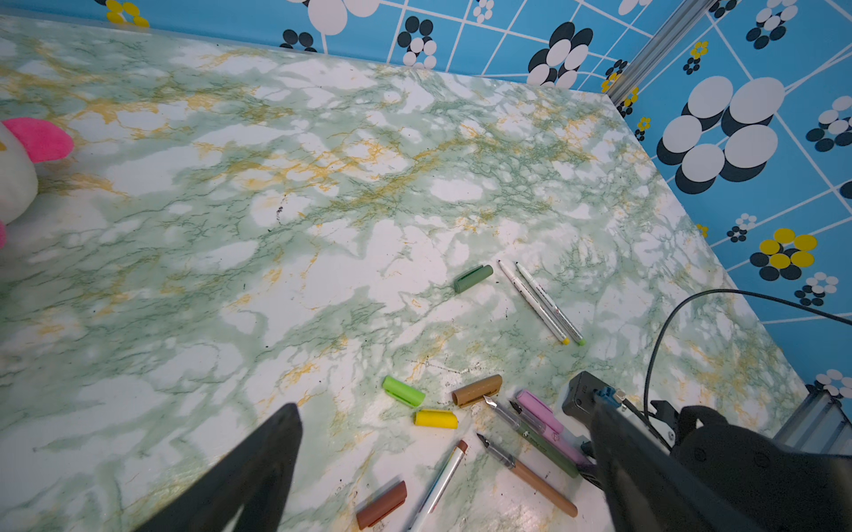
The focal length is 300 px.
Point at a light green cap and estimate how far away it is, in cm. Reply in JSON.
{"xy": [397, 389], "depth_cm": 28.3}
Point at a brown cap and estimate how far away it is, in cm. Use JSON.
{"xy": [466, 396], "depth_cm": 30.1}
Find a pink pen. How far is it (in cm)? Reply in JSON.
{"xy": [530, 403], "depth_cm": 32.0}
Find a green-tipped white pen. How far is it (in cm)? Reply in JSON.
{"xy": [566, 324], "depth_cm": 39.0}
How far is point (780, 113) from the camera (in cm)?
56.1
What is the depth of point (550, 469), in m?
0.31
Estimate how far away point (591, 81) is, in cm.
75.1
